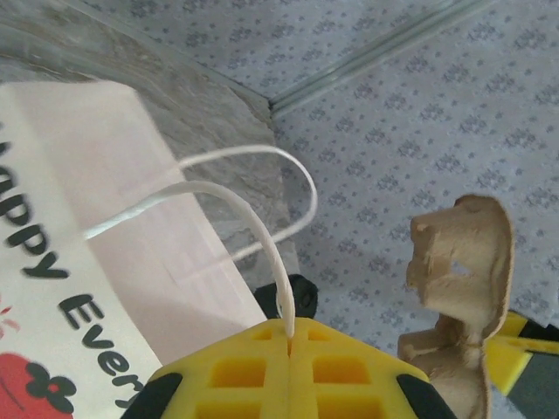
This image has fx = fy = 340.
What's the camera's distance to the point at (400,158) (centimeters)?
~75.8 centimeters
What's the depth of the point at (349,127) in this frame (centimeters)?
~83.6 centimeters
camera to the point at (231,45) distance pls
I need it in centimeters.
~70.8 centimeters
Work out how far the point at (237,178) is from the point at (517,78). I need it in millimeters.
~571 millimeters
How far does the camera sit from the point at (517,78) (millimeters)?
~638 millimeters
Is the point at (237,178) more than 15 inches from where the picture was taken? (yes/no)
Yes
